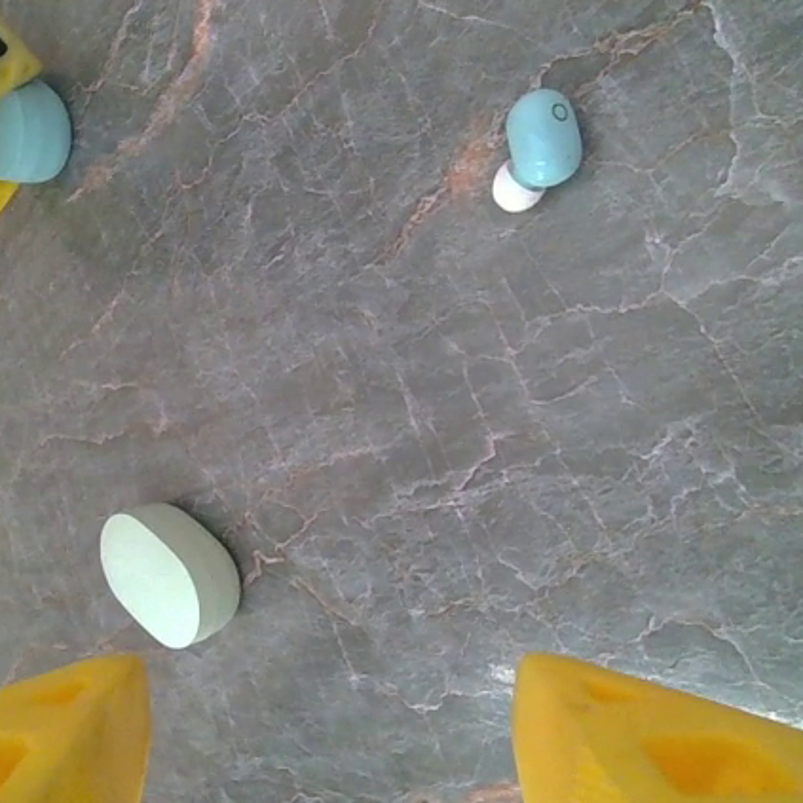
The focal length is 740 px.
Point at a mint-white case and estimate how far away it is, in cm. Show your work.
Position in the image: (169, 574)
Endpoints: (118, 513), (222, 630)
Size in the image = √((222 - 118)² + (630 - 513)²) = 157 px
Physical size ≈ 5.8 cm
Distance from the camera = focal length · physical size / size in the image = 740 · 5.8 / 157 = 27.3 cm
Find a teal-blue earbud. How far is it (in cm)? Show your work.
Position in the image: (541, 141)
Endpoints: (530, 206), (553, 90)
Size in the image = √((553 - 530)² + (206 - 90)²) = 118 px
Physical size ≈ 2.6 cm
Distance from the camera = focal length · physical size / size in the image = 740 · 2.6 / 118 = 16.3 cm
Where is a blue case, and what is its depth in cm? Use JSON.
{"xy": [27, 130], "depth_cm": 28.4}
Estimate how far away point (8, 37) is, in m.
0.261
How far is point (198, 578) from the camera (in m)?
0.257
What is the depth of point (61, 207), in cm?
31.1
